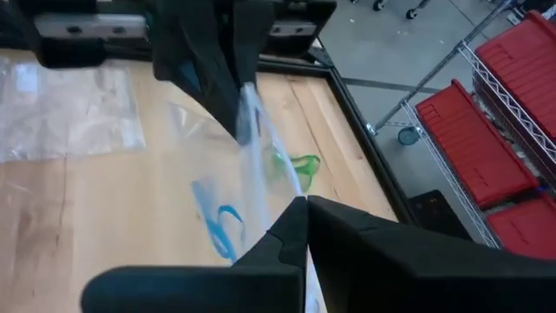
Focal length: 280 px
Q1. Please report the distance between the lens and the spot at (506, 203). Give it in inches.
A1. 44.7

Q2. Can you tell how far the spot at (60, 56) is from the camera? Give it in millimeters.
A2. 159

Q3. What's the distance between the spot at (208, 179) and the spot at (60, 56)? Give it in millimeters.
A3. 239

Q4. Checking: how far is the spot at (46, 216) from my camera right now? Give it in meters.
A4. 0.285

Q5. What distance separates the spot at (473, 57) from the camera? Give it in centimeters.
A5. 111.0

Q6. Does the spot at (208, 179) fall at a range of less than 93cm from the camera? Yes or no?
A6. yes

